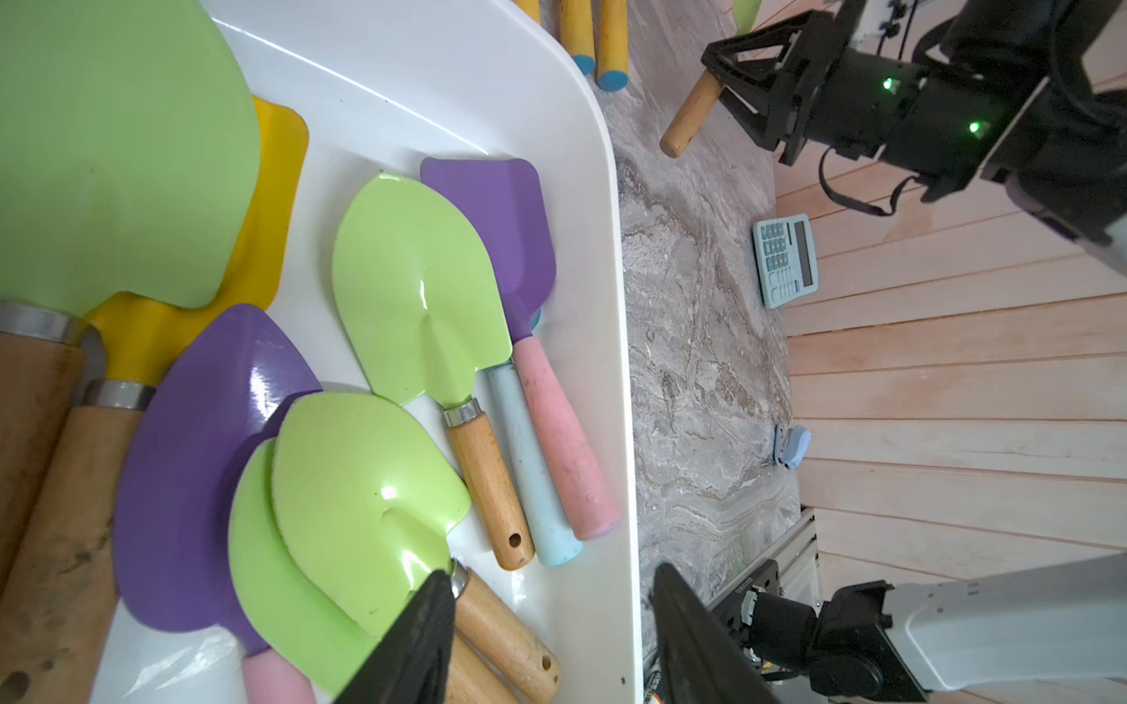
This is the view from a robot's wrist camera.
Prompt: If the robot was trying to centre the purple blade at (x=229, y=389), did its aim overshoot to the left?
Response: no

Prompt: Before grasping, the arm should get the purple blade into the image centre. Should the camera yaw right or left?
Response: left

